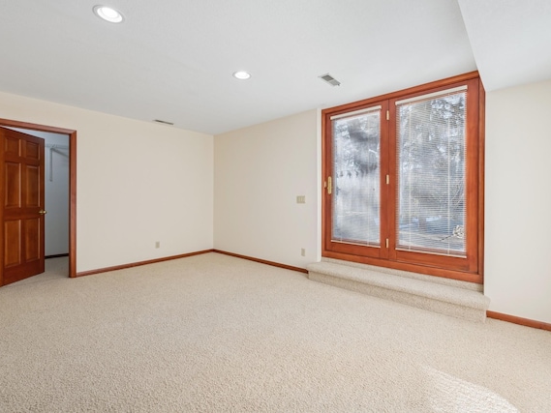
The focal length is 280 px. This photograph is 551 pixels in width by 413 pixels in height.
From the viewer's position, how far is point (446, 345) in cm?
216

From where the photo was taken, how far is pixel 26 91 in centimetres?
334

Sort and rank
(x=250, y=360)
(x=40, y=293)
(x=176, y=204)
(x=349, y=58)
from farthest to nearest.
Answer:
1. (x=176, y=204)
2. (x=40, y=293)
3. (x=349, y=58)
4. (x=250, y=360)

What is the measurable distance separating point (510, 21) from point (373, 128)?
2.02m

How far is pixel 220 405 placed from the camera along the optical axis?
152 cm

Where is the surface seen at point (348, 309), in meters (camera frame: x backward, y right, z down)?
(-2.86, 0.74, 1.05)

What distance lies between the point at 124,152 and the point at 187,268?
209 centimetres

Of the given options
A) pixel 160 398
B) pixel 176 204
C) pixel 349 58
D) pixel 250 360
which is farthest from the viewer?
pixel 176 204

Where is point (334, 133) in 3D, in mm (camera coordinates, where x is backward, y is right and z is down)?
(-4068, 853, -1051)

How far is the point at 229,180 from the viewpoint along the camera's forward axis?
543cm

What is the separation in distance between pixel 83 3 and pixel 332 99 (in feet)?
8.88

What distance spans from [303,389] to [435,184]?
101 inches

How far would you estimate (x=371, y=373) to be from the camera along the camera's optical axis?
1812 millimetres

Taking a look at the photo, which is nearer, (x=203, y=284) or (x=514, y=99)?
(x=514, y=99)

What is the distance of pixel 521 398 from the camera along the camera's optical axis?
160 centimetres

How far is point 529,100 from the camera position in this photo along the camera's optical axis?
99.6 inches

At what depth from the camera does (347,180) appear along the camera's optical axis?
3.92m

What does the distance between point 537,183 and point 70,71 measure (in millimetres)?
4518

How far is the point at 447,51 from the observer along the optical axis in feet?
7.95

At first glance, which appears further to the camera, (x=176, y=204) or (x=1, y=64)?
(x=176, y=204)

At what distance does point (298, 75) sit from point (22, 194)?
4015mm

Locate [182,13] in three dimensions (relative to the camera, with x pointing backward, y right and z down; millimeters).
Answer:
(-1921, -636, -1325)
